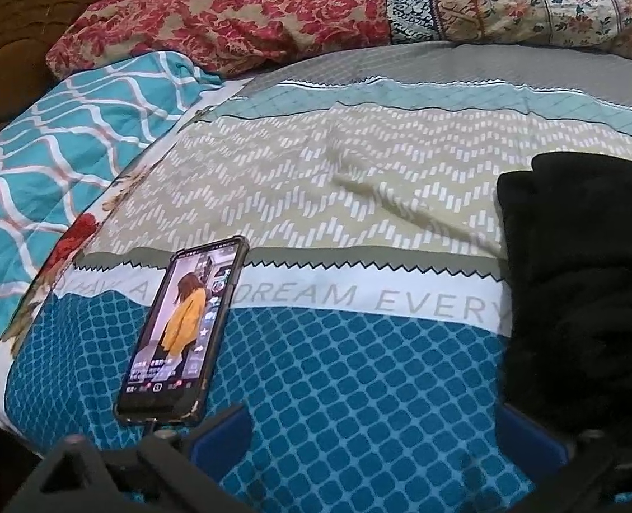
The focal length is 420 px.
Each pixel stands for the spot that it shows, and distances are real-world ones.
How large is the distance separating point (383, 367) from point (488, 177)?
19.2cm

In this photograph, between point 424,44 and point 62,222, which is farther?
point 424,44

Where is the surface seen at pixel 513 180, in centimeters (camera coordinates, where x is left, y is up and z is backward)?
(-14.0, 5.9, -27.6)

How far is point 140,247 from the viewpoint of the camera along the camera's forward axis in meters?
0.374

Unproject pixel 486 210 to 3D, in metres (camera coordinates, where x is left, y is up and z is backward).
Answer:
(-0.125, 0.037, -0.291)

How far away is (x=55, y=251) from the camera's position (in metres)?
0.423

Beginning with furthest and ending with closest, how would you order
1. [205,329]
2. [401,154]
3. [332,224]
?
[401,154] → [332,224] → [205,329]

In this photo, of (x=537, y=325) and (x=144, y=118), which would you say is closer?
(x=537, y=325)

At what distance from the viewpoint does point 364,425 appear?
19.2 centimetres

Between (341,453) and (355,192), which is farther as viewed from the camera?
(355,192)

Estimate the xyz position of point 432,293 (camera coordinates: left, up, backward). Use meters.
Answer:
(-0.070, -0.022, -0.246)

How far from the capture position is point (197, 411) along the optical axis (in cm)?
22.6

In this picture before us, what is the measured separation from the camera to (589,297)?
0.148 meters

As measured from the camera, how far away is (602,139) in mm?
348

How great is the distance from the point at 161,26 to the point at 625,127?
77.9 centimetres

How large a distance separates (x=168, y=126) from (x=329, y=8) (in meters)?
0.327

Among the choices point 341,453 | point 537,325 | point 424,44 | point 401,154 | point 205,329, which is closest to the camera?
point 537,325

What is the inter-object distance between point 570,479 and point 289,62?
74.7 cm

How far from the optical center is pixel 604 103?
0.406 m

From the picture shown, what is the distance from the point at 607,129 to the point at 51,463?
509 millimetres

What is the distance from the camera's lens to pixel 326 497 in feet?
0.559

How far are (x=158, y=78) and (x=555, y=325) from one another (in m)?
0.677

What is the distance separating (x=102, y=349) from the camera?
0.284 metres
